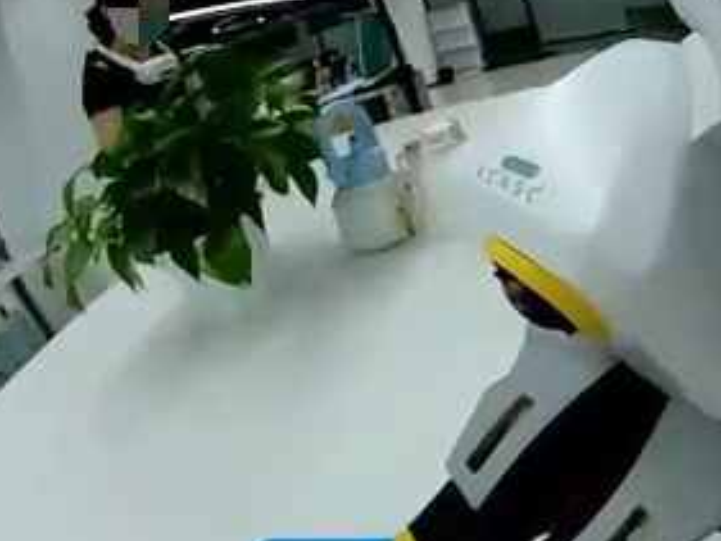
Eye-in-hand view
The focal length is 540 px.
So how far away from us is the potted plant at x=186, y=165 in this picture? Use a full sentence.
Along the camera's viewing axis, the potted plant at x=186, y=165 is 54.8 centimeters out.
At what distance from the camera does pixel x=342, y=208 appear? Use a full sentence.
The estimated depth of pixel x=342, y=208 from the camera is 71.9 centimeters.
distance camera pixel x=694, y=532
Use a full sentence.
From the lens, pixel x=694, y=532 is about 8.7 centimeters away.
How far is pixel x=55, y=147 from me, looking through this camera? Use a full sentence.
The distance between the lens and pixel x=55, y=147 is 255.7 centimeters.
